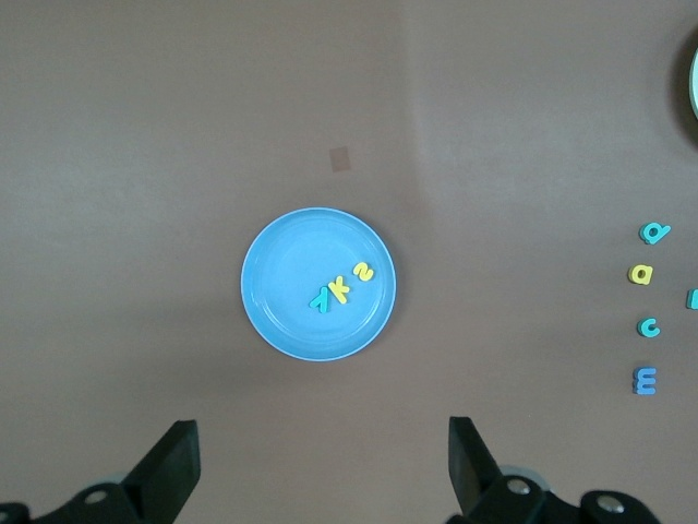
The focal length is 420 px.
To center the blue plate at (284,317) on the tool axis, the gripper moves 80 mm to the left and 39 mm down.
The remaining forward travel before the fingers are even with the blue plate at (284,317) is 392 mm.
